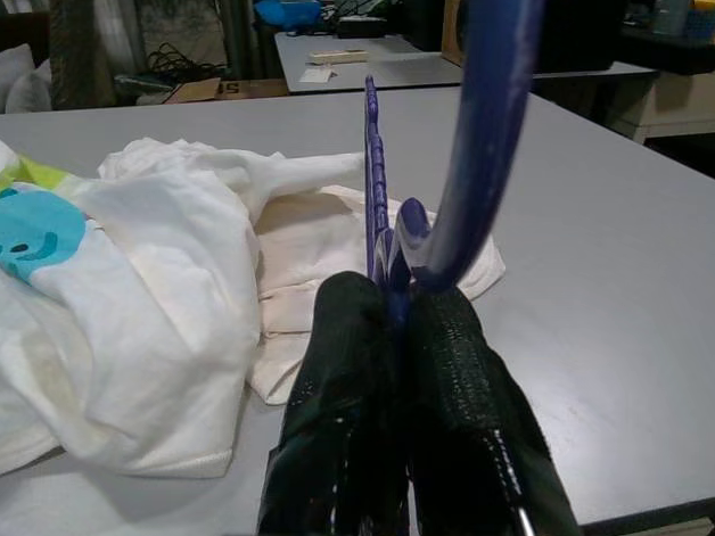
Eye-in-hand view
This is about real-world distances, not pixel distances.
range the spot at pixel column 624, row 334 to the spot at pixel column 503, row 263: 0.088 meters
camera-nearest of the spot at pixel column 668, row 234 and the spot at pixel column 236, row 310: The spot at pixel column 236, row 310
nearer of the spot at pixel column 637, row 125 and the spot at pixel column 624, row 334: The spot at pixel column 624, row 334
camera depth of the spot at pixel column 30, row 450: 0.211 meters
